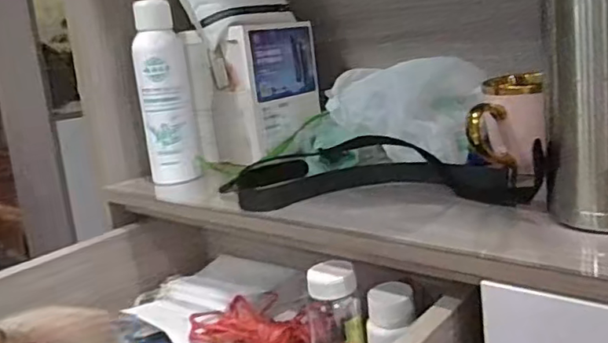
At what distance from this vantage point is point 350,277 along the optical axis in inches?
18.04

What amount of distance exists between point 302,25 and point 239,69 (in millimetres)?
116

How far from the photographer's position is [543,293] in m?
0.331

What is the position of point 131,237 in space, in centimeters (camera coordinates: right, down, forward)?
(-18.7, 7.1, 68.6)

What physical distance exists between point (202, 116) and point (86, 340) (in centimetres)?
44.0

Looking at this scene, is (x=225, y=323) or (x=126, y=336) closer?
(x=225, y=323)

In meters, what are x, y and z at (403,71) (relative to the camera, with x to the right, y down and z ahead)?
(0.102, -0.101, 0.549)

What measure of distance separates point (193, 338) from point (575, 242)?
358 mm

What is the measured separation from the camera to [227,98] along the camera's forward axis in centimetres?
68.3

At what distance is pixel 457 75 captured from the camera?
544mm

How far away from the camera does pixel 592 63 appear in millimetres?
342

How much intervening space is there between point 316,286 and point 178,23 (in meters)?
0.364

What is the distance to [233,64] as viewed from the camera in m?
0.660

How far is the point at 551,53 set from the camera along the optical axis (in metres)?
0.358

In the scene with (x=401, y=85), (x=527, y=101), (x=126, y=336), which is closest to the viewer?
(x=527, y=101)

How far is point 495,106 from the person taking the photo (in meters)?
0.474

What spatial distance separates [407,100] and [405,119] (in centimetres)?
2.0

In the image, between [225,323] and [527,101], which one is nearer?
[527,101]

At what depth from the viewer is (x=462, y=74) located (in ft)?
1.788

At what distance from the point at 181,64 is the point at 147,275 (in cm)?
24.8

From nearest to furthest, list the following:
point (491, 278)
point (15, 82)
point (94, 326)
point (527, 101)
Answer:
1. point (94, 326)
2. point (491, 278)
3. point (527, 101)
4. point (15, 82)

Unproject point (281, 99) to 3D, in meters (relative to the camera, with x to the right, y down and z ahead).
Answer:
(-0.024, -0.090, 0.697)
